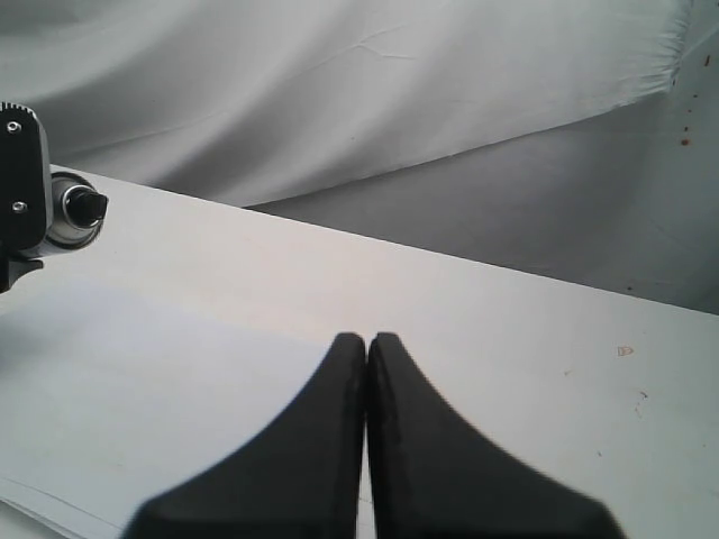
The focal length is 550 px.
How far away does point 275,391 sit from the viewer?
0.442 metres

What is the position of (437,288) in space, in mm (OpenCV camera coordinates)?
(91, 49, 633)

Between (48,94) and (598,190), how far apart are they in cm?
100.3

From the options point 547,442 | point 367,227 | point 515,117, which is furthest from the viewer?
point 367,227

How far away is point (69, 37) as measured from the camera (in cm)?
100.3

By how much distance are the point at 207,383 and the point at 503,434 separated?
23.4cm

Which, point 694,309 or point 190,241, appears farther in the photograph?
point 694,309

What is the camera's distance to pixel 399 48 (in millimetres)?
888

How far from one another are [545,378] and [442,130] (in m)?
0.533

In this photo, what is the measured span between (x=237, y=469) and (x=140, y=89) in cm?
108.5

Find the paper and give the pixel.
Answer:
(169, 361)

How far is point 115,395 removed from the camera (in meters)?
0.422

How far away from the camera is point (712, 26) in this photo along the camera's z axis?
0.749 meters

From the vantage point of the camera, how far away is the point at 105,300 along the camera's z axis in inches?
21.67

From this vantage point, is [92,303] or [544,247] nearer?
[92,303]

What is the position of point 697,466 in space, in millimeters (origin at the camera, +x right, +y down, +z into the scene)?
(246, 161, 405)

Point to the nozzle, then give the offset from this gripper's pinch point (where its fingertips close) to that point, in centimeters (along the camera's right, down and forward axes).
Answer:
(85, 207), offset (-19.2, -6.0, 27.0)

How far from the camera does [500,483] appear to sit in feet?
0.203

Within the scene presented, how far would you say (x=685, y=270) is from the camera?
0.874 meters
